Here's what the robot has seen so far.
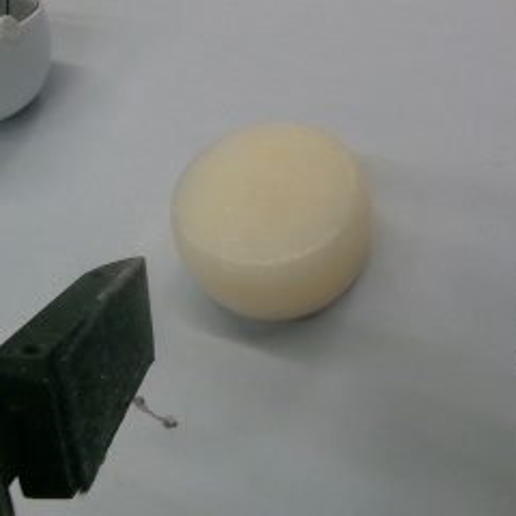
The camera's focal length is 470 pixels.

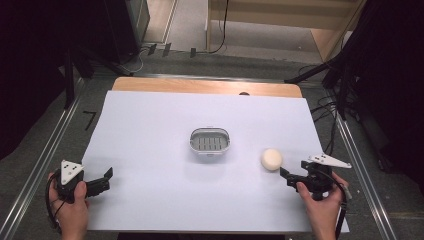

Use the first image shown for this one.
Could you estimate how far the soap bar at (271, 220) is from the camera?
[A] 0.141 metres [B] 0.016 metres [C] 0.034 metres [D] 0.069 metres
[A]
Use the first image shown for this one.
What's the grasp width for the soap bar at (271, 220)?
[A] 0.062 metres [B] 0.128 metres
[A]
